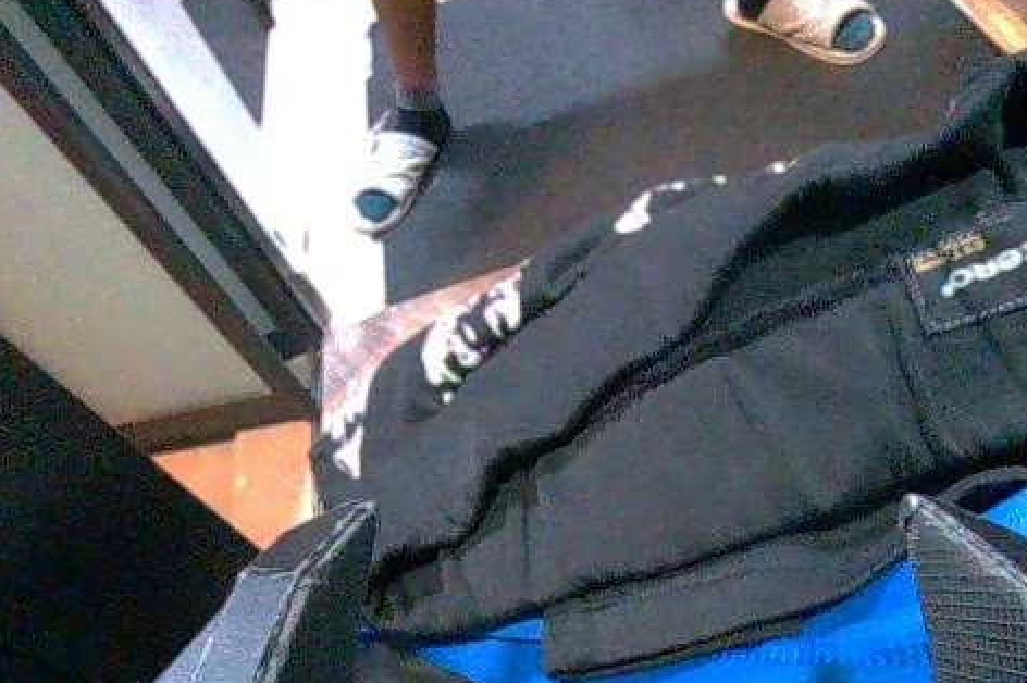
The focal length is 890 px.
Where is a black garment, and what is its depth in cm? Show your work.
Pixel: (677, 466)
Endpoints: (725, 185), (884, 564)
Size in pixels = √((884 − 725)² + (564 − 185)²) = 411 px
True size ≈ 10.5 cm
Distance = focal length × true size / size in pixels = 890 × 10.5 / 411 = 22.7 cm
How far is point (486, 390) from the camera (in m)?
0.255
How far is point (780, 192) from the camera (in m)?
0.219
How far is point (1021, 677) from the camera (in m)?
0.082
